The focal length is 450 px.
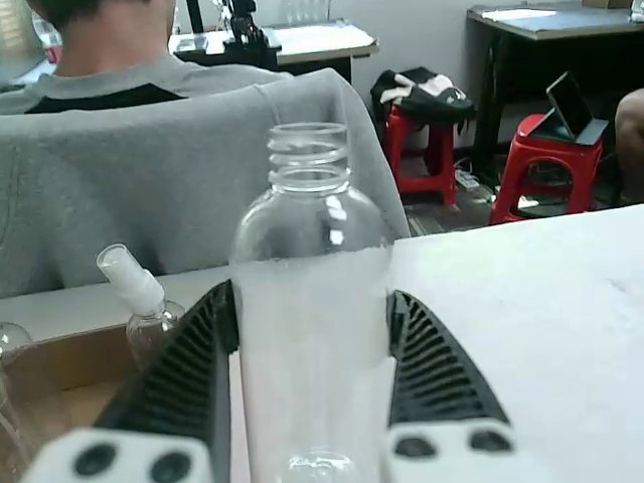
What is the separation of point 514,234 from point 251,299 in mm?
509

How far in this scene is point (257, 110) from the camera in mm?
441

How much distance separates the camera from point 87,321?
42.4 centimetres

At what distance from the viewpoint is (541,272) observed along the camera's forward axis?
503 millimetres

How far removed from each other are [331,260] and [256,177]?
357 millimetres

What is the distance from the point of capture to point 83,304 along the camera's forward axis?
0.446 m

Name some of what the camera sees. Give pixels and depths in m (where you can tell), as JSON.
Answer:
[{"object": "clear uncapped bottle", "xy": [310, 291]}, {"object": "capped bottle", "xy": [141, 302], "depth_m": 0.266}]

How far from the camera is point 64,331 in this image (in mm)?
412

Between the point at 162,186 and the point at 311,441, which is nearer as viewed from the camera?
the point at 311,441

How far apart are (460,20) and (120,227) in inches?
79.42

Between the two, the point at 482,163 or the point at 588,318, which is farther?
the point at 482,163

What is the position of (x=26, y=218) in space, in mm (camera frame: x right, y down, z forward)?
(-295, -22, 438)

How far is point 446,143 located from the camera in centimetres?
188.1

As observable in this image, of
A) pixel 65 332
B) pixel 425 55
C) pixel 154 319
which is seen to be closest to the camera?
pixel 154 319

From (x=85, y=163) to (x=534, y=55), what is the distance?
1.943m

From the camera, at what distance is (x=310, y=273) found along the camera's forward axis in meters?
0.118

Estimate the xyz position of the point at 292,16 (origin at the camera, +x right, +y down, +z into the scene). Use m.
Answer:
(-0.170, -0.926, 1.872)

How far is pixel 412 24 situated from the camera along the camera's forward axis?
6.575 ft
